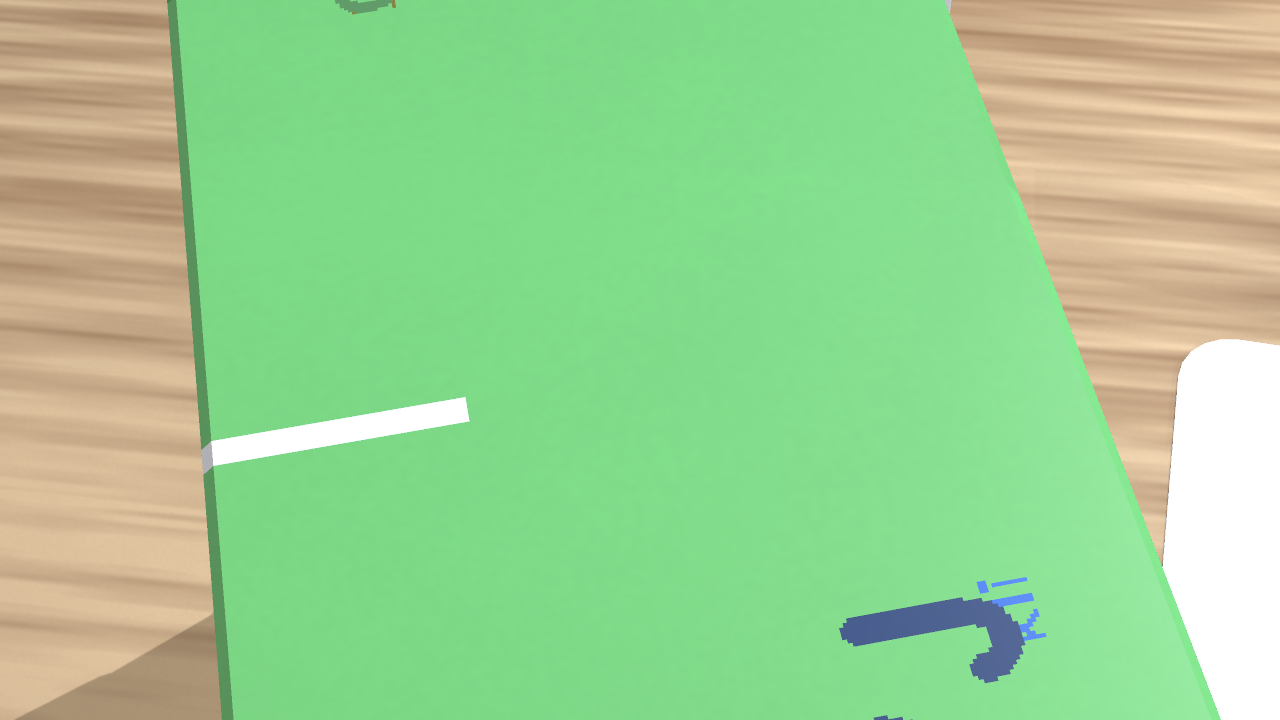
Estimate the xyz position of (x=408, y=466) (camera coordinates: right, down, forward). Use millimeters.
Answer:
(-14, 7, 130)

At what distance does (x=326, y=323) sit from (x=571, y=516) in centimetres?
2.2

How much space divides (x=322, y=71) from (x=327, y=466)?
3.4 cm

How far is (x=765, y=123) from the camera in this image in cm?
14.6

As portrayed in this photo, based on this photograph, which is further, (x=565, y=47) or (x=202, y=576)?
(x=202, y=576)

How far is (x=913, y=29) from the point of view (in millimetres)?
150

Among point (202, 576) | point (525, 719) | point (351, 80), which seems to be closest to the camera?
point (525, 719)

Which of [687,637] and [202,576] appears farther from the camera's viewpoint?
[202,576]

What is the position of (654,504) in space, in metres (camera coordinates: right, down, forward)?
(0.001, 0.009, 0.128)

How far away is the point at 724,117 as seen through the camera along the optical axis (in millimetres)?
146

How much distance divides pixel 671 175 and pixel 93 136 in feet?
1.322

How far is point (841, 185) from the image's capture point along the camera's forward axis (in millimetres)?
142

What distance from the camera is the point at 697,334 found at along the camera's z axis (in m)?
0.135

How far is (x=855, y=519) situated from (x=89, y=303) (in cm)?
38.9

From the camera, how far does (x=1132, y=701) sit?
0.119m

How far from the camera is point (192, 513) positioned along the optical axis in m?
0.454

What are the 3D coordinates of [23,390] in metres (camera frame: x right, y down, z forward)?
(-0.140, 0.007, 0.475)

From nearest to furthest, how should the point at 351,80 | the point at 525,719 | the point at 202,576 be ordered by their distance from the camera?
the point at 525,719
the point at 351,80
the point at 202,576

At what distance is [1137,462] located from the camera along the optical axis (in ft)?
1.486

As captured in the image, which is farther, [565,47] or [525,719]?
[565,47]

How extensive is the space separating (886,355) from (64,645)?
1.105 ft

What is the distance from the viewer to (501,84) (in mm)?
149
